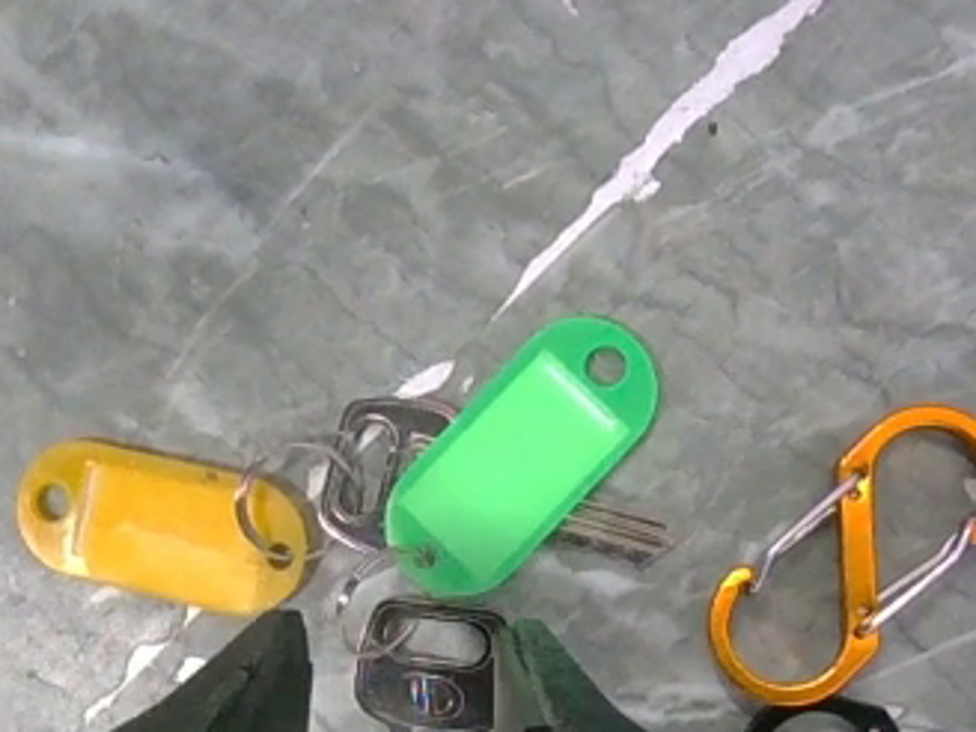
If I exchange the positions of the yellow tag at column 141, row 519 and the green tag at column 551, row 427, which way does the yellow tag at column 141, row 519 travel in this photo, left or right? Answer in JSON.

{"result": "right"}

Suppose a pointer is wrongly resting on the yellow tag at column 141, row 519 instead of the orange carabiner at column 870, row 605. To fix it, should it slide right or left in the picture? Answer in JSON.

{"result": "right"}

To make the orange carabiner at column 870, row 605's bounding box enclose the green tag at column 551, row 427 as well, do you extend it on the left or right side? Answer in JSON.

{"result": "left"}

